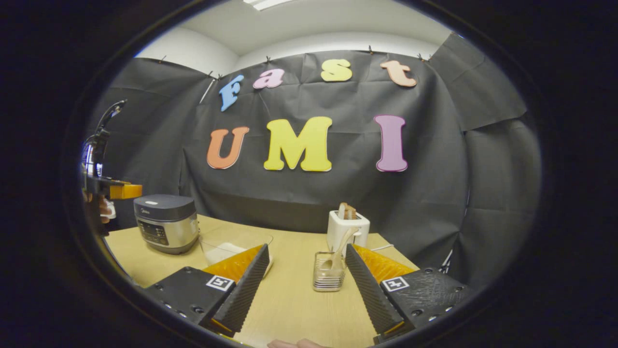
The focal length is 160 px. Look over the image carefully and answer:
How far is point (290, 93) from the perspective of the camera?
780mm

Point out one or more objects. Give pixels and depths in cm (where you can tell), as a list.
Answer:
- toaster (347,229)
- chopstick holder (328,273): 31.3 cm

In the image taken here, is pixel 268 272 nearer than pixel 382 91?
Yes

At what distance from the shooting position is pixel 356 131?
0.670 m

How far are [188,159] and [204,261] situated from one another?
91.8 cm

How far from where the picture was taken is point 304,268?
44.8 centimetres

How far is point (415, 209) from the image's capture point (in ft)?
2.040

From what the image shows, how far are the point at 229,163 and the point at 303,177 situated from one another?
1.526ft

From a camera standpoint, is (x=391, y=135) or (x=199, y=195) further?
(x=199, y=195)

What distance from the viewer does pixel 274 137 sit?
792 millimetres

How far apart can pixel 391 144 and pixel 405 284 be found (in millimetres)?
701

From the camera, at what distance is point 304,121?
2.455 ft

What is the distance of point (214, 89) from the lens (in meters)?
0.935

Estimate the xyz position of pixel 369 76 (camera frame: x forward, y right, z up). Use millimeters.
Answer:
(651, 368, 738)

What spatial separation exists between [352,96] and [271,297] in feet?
3.251

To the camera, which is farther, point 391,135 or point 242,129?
point 242,129

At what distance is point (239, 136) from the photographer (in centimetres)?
85.6

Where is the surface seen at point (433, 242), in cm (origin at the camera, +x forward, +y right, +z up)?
(54.6, 62.6, -30.2)
